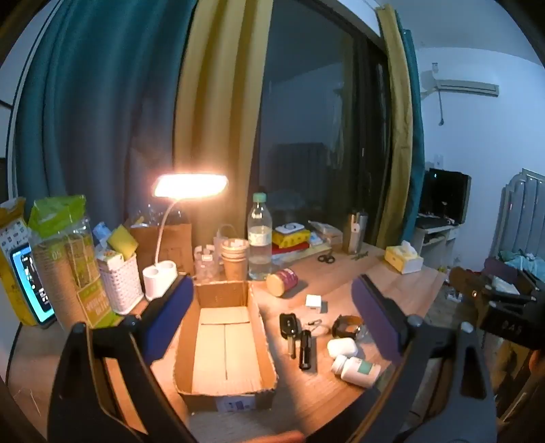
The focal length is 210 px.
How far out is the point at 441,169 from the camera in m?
1.405

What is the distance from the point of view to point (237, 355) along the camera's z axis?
0.300 meters

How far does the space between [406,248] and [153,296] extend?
0.754 meters

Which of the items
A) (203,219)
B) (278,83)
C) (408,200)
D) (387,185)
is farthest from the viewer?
(387,185)

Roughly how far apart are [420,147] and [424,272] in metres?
0.872

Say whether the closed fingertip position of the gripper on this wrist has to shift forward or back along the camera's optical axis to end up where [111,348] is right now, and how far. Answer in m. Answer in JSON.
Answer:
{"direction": "back", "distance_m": 0.081}

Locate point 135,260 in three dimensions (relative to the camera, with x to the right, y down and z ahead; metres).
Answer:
(-0.306, 0.091, 0.396)

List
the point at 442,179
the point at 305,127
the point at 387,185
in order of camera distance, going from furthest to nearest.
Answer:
1. the point at 442,179
2. the point at 387,185
3. the point at 305,127

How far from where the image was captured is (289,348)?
0.322m

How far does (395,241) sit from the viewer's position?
114.1 cm

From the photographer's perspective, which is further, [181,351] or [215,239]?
[215,239]

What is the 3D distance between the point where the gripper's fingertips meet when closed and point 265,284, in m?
0.430

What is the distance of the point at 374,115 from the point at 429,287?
1.132 meters

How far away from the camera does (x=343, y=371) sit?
0.789 ft

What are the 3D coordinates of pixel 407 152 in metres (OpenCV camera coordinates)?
(0.845, -0.416, 1.037)

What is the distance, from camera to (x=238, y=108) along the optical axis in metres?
0.560

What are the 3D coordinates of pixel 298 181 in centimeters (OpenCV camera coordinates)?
(13.5, -18.6, 98.1)

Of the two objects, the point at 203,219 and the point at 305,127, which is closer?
the point at 203,219

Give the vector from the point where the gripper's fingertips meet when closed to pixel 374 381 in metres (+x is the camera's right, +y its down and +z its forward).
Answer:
(0.150, 0.198, 0.077)

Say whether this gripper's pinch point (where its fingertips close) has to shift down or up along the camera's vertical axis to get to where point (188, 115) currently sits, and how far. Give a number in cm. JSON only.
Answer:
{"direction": "up", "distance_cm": 31.7}

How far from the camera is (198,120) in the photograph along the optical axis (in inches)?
20.71

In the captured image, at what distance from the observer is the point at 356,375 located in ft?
0.739

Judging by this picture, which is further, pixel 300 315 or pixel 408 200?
pixel 408 200

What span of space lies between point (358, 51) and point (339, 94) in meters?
0.449

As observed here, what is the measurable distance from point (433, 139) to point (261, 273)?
2.102 metres

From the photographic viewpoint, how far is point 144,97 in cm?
40.3

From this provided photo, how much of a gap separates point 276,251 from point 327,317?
0.307 m
